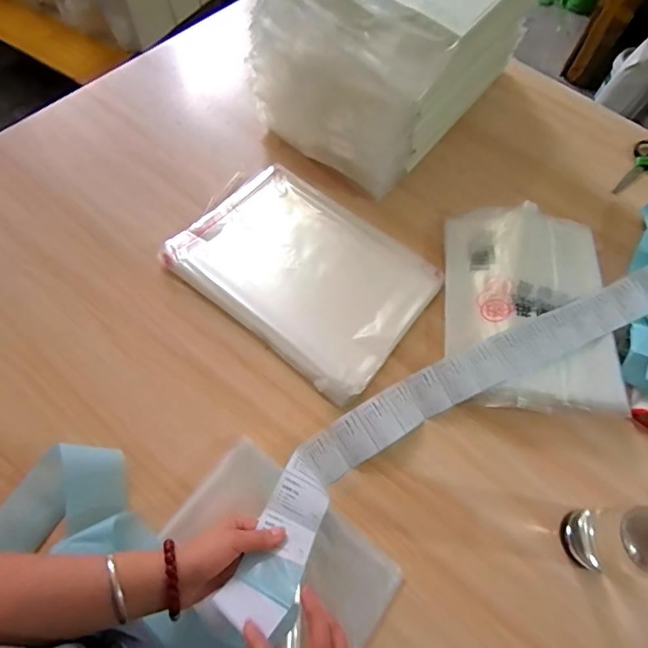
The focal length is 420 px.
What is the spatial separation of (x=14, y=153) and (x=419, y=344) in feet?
2.388

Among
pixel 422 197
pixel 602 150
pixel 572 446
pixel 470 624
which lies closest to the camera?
pixel 470 624

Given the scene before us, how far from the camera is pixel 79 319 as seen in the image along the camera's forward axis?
1.989 ft

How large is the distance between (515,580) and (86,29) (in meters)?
2.344

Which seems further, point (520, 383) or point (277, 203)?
point (277, 203)

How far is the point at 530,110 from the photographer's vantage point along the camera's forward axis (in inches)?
32.29

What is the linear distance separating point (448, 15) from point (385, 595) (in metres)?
0.698

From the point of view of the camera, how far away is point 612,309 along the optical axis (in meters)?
0.596

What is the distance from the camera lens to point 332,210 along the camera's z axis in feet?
2.263

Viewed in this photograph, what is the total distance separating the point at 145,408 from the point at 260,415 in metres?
0.155

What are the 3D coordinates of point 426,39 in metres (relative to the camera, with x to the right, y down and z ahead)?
(0.128, -0.354, 0.522)

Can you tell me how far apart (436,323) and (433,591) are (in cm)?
33.4

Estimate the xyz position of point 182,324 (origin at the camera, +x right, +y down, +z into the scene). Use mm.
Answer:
(-202, 1, 600)

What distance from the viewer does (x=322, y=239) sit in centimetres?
65.3

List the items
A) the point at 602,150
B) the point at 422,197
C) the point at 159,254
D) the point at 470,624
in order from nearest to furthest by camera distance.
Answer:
the point at 470,624, the point at 159,254, the point at 422,197, the point at 602,150

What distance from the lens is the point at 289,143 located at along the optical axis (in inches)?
29.08

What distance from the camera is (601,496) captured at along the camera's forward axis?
0.525m

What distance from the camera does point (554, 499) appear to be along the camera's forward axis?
0.521m

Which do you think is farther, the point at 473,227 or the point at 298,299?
the point at 473,227

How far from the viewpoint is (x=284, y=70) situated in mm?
654

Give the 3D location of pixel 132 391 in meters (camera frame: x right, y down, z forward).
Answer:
(-0.257, 0.090, 0.563)

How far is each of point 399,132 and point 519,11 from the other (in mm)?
349

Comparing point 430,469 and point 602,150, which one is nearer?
point 430,469
